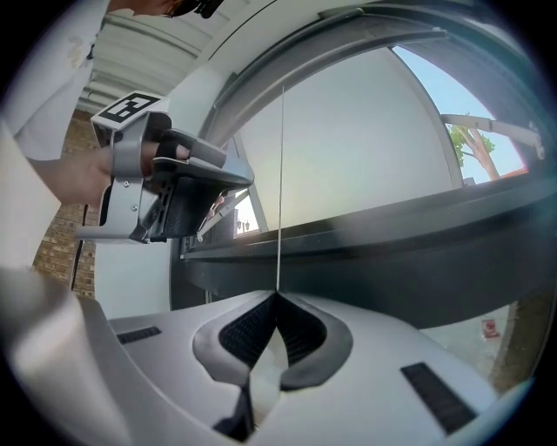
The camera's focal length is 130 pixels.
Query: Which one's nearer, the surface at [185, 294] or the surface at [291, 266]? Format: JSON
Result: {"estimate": "surface at [291, 266]"}
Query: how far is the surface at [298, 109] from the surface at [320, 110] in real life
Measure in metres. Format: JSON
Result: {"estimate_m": 0.096}
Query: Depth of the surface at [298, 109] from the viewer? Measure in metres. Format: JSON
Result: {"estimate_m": 0.440}
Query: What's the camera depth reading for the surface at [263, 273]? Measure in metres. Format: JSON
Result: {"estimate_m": 0.161}
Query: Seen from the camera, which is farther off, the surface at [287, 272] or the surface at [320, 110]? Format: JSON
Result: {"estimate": "surface at [320, 110]"}
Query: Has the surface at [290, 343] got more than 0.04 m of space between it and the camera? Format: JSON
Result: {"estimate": true}
